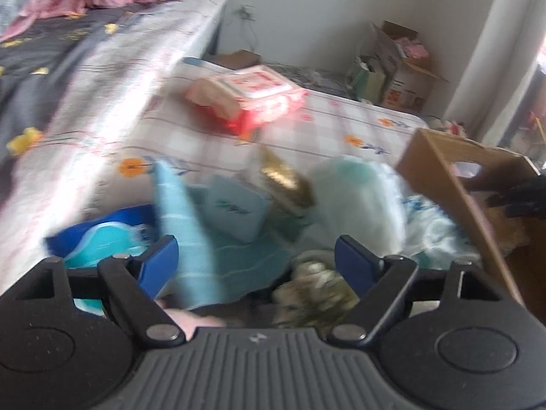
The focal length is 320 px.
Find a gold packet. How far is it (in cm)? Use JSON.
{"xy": [283, 176], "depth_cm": 31.8}
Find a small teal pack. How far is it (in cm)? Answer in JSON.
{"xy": [236, 212], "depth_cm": 31.6}
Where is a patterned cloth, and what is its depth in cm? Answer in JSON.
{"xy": [317, 288], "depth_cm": 22.2}
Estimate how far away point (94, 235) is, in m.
0.238
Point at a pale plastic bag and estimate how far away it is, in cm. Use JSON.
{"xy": [359, 199], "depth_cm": 27.1}
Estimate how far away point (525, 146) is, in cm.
188.6
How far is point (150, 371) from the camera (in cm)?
4.7
